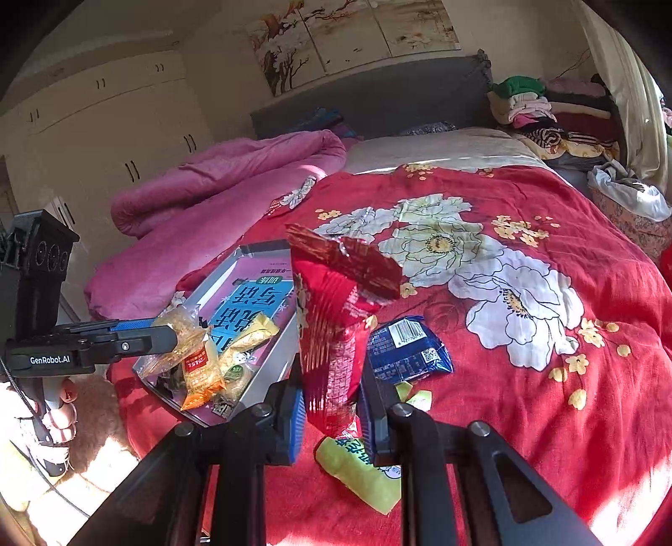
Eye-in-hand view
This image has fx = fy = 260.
[request] Camera-to-point (163, 328) range? A rough figure will do.
[reply] 148 millimetres.
[request] Please report the distance between the lens and point (321, 421). A rough figure will do.
[reply] 100 millimetres.
[request] Point (173, 135) to point (227, 326), how far? A rough figure will do.
[reply] 2790 millimetres.
